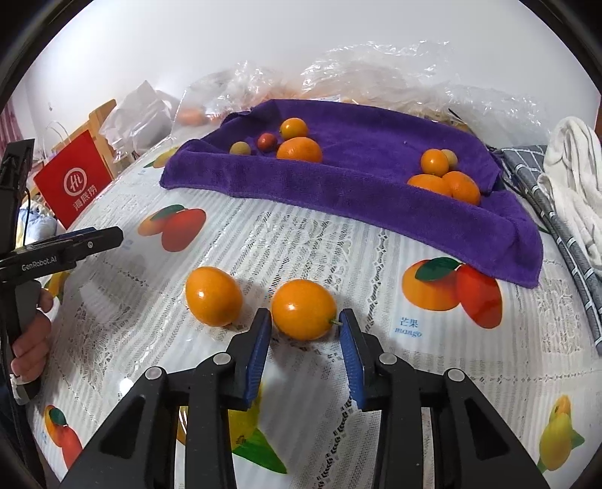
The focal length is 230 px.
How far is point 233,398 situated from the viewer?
6.3 cm

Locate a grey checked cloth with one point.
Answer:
[526, 169]

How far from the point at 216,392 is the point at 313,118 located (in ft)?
1.154

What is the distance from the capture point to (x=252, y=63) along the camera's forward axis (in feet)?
1.038

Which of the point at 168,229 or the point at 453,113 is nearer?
the point at 168,229

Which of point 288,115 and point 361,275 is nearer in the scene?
point 361,275

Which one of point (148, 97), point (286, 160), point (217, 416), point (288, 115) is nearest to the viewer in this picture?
point (217, 416)

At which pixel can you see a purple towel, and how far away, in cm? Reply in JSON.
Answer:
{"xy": [361, 188], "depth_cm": 15.8}

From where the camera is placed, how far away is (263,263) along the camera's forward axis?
0.157 meters

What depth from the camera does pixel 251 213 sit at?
0.624ft

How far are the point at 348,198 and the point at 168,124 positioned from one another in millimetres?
557

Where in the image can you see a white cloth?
(571, 166)

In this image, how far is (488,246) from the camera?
0.427ft

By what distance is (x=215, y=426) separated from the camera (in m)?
0.046

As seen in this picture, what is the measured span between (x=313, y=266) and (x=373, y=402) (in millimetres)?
100

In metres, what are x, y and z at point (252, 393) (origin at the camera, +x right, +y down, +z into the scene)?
(-0.018, 0.048, 0.069)

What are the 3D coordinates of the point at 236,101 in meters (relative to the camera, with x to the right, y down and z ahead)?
(-0.118, -0.266, 0.322)

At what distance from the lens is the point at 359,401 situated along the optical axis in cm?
6.6

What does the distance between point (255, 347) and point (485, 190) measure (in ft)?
0.813

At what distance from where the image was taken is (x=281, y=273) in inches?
5.96
